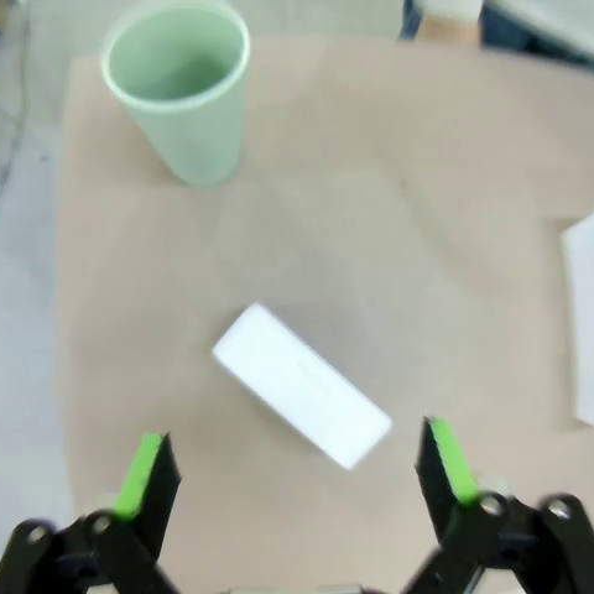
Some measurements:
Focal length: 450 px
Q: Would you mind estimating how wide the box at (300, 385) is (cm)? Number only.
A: 5.0
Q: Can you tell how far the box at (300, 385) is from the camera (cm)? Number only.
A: 30.6
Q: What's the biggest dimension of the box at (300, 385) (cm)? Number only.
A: 13.4
